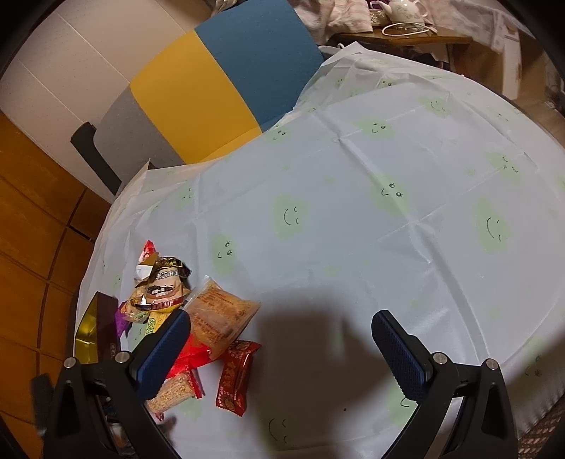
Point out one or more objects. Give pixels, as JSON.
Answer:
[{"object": "teapot", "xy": [403, 7]}]

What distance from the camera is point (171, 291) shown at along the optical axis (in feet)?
0.786

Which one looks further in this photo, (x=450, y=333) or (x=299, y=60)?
(x=299, y=60)

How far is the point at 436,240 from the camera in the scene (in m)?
0.164

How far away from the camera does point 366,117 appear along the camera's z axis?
276mm

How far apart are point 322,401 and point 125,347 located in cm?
35.3

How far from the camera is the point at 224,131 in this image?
2.610 feet

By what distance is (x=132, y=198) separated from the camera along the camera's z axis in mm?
580

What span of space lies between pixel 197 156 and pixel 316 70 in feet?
2.079

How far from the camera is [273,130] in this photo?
365mm

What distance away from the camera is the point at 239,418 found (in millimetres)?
165

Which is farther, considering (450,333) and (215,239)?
(215,239)

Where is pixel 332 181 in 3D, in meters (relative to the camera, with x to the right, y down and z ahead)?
(0.063, -0.079, 0.250)

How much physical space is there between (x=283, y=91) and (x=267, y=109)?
3.93 inches

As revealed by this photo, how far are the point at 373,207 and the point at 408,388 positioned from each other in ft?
0.604

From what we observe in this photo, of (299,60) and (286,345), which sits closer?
(286,345)

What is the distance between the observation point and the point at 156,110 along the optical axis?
0.671m

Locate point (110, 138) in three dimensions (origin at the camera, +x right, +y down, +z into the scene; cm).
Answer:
(-82.6, -52.5, 71.2)
